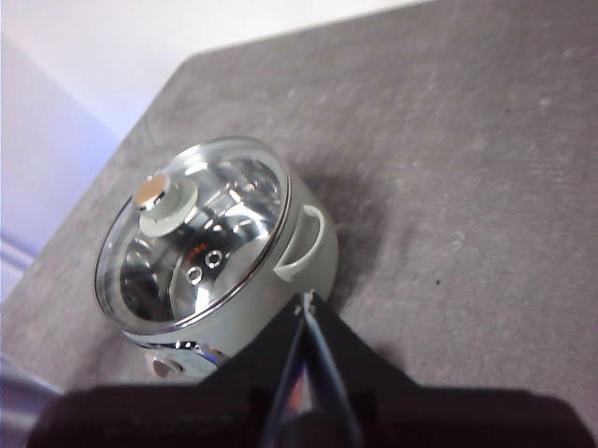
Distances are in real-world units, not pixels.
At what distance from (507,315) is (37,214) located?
53.34 inches

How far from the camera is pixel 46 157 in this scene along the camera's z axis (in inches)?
50.11

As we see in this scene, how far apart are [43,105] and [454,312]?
131.3 cm

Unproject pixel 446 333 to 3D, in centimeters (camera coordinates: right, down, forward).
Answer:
(13.0, 10.4, 39.4)

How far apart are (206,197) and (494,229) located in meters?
0.326

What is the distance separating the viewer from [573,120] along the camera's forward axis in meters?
0.457

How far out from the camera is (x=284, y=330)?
4.01 inches

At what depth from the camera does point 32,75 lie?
120.8cm

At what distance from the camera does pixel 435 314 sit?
40.9 centimetres

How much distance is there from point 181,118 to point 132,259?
49.4cm

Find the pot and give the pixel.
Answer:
(317, 266)

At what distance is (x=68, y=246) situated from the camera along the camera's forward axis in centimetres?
79.9

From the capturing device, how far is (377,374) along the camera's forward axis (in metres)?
0.083

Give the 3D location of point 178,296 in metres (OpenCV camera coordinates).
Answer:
(-0.156, 0.090, 0.515)

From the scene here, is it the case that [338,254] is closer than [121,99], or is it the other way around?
[338,254]

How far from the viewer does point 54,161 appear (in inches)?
50.86

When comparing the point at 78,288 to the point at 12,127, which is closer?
the point at 78,288

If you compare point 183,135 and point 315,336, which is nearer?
point 315,336
